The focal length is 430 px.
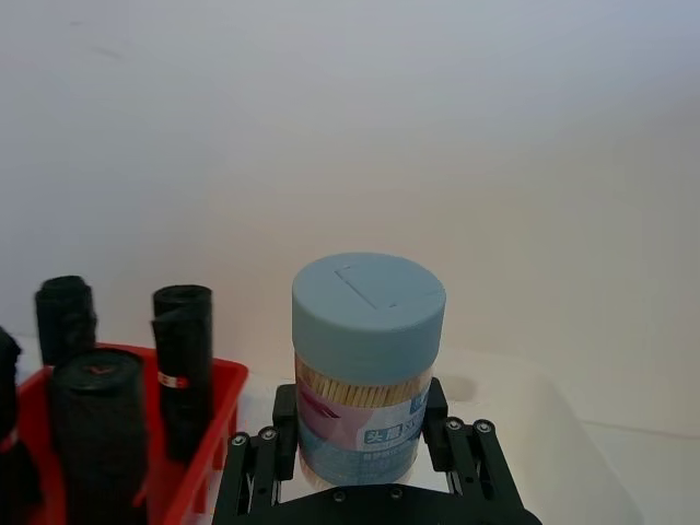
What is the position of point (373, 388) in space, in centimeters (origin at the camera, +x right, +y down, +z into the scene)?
(0.7, 3.4, 11.6)

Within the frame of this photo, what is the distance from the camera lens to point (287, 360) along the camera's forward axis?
1.766 feet

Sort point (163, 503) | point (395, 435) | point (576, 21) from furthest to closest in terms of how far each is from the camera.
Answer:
point (576, 21) → point (163, 503) → point (395, 435)

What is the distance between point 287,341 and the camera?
0.53 m

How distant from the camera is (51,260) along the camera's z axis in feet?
1.69

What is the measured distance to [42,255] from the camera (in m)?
0.51

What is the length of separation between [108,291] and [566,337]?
0.55 meters

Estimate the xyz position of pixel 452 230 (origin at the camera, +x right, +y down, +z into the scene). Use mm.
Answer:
(113, -36, 471)

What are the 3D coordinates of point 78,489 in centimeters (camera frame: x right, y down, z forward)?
(-15.5, 13.0, 24.4)

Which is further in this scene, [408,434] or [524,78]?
[524,78]

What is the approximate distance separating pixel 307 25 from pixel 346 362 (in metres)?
0.40

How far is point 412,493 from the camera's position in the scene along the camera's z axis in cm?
11.0

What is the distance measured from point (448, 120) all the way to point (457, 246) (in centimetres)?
13.4

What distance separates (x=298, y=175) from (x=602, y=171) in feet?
1.04

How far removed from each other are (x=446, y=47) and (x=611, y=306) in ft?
1.10

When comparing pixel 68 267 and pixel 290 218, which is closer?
pixel 290 218

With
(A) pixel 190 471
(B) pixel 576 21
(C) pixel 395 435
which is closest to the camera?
(C) pixel 395 435

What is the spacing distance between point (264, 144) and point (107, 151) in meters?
0.18

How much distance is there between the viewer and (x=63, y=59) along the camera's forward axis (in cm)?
44.4

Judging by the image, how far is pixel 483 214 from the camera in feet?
1.52

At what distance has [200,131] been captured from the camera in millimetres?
457

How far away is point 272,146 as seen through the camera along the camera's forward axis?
456 mm

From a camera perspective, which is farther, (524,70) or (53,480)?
(524,70)
